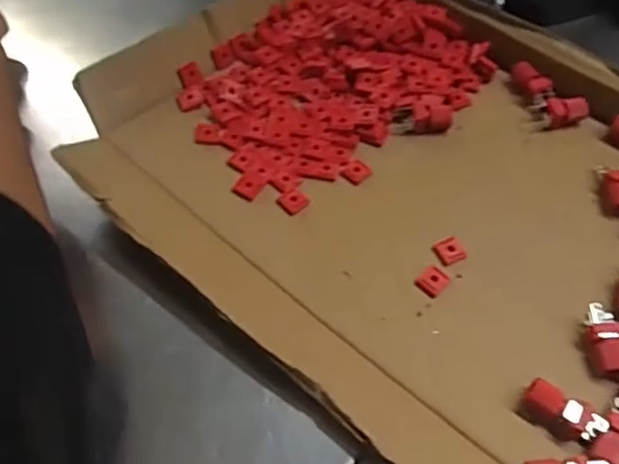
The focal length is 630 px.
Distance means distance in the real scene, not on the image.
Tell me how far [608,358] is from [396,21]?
0.24 m

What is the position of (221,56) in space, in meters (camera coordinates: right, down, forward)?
(-0.056, -0.111, 0.396)

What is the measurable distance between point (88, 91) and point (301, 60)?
13.2 cm

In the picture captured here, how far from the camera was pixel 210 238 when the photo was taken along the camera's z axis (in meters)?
0.32

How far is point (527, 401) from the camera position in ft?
0.92

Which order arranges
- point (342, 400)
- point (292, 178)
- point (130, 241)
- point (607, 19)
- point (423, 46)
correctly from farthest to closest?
point (607, 19), point (423, 46), point (292, 178), point (130, 241), point (342, 400)

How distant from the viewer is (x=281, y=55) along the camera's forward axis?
39.6cm

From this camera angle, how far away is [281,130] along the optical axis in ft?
1.19

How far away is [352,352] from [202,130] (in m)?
0.15

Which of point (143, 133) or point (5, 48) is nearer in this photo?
point (143, 133)

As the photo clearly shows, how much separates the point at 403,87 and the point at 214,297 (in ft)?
0.59

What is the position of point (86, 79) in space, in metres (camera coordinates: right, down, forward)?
(-0.118, -0.081, 0.335)

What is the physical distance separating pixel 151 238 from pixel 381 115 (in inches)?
6.02

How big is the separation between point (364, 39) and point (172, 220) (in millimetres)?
180

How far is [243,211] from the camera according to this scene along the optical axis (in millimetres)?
340

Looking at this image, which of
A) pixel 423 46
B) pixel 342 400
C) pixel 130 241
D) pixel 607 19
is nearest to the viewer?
pixel 342 400

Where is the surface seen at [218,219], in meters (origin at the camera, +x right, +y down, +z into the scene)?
(-0.048, -0.007, 0.332)

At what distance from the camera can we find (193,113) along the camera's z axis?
369 mm

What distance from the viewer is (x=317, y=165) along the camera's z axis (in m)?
0.36

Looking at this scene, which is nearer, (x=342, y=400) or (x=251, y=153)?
(x=342, y=400)

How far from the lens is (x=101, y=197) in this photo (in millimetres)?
316

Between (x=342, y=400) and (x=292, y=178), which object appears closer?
(x=342, y=400)

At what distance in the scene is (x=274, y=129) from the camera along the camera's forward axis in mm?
364
